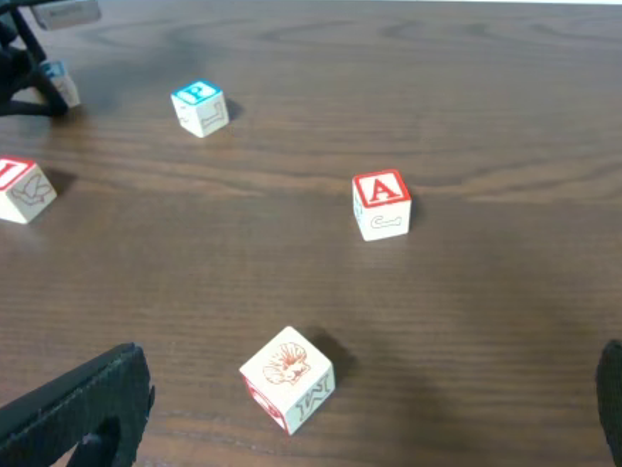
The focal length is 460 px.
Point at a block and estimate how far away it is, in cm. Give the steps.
Pixel: (290, 381)
Edges: (261, 349), (318, 407)
Apparent size = √((318 - 261)² + (407 - 349)²) = 81 px
Physical size ≈ 3.8 cm
Distance from the camera = focal length × physical size / apparent size = 460 × 3.8 / 81 = 21.6 cm
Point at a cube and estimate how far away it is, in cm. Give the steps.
Pixel: (381, 199)
Edges: (375, 171), (388, 235)
Apparent size = √((388 - 375)² + (235 - 171)²) = 65 px
Physical size ≈ 4.1 cm
Distance from the camera = focal length × physical size / apparent size = 460 × 4.1 / 65 = 29.0 cm
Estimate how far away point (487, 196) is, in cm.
32.2
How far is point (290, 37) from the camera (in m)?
0.491
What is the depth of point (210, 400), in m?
0.224
